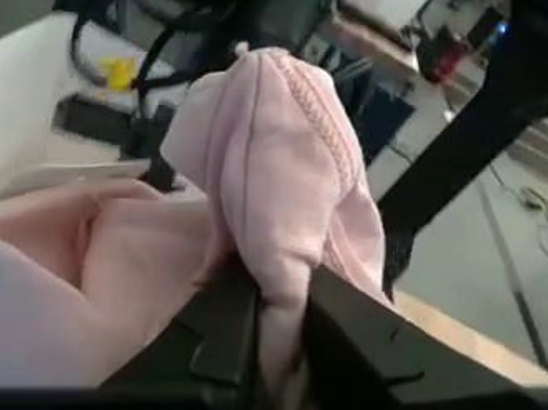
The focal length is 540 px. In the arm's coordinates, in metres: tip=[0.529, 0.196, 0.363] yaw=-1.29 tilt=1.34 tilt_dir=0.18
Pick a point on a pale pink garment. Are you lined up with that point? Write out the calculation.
Pale pink garment: at (265, 264)
Where the gripper would land if lowered vertically: (262, 281)
Gap right in the picture ≈ -0.009 m
Gap up in the picture ≈ -0.012 m (measured in the arm's xy plane; from this camera angle, the point appears above the landing spot)
Picture right, in the arm's axes = (cos(yaw), sin(yaw)) = (cos(-1.29), sin(-1.29)) = (0.277, -0.961)
Picture up, in the arm's axes = (-sin(yaw), cos(yaw)) = (0.961, 0.277)
Move = gap right × picture right + gap up × picture up = -0.009 × (0.277, -0.961) + (-0.012) × (0.961, 0.277) = (-0.014, 0.005) m
Goal = tip + move = (0.529, 0.196) + (-0.014, 0.005) = (0.515, 0.201) m
Length of the move = √((-0.014)² + 0.005²) = 0.015 m
Lined up (within 0.02 m)? 0.015 < 0.02, so yes
